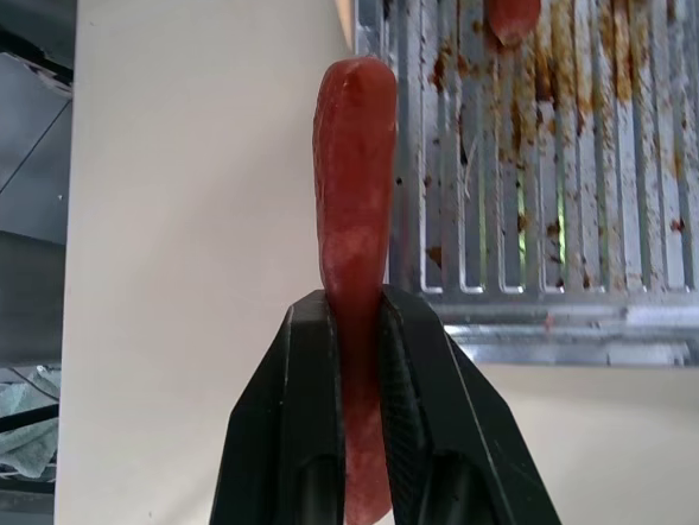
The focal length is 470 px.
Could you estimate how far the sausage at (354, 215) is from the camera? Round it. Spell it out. eight centimetres
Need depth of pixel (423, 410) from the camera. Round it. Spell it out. six centimetres
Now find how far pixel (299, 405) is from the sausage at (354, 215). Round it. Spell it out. four centimetres
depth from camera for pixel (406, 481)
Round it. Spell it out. seven centimetres
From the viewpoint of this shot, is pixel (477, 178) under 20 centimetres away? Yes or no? yes
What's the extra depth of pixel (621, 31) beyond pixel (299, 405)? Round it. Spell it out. ten centimetres
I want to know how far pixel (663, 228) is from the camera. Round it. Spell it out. sixteen centimetres
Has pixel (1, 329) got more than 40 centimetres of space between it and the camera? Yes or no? no
